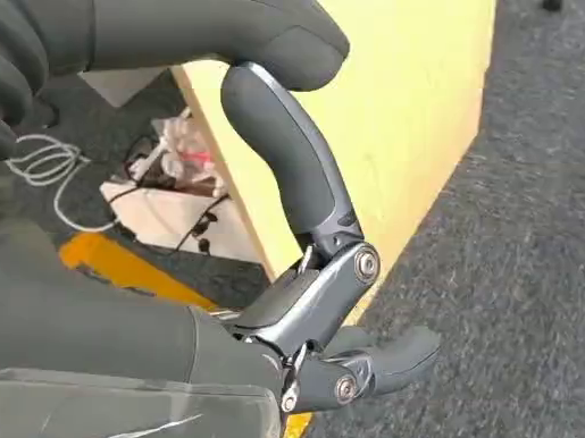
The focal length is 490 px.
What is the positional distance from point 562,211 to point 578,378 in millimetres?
272

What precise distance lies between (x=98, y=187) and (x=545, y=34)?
1.00 m

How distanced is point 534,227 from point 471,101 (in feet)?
0.76

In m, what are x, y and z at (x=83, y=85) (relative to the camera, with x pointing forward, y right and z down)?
(1.220, -0.495, -0.321)

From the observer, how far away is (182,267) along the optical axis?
0.86 meters

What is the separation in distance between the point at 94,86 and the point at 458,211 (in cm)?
83.8

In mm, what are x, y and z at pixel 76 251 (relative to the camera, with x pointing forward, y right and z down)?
(921, -380, 56)

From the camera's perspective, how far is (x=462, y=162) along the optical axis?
0.85 metres

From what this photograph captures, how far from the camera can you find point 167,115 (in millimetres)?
1104

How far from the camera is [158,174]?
0.86 meters

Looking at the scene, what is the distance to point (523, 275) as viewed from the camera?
0.72 m

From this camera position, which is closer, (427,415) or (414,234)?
(427,415)

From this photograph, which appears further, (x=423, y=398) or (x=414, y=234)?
(x=414, y=234)

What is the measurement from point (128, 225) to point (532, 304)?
638 mm

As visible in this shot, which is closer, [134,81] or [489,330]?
[489,330]

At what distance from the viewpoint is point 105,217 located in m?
0.96

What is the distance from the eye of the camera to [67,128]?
113.5cm

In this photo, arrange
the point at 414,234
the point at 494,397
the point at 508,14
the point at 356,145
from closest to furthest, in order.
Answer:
the point at 356,145 → the point at 494,397 → the point at 414,234 → the point at 508,14

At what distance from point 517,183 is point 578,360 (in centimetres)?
31.0

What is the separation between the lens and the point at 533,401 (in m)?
0.62

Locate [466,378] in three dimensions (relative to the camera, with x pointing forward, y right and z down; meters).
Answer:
(0.655, 0.238, 0.218)

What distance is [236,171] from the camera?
1.238 feet

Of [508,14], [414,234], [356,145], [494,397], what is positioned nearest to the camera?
[356,145]
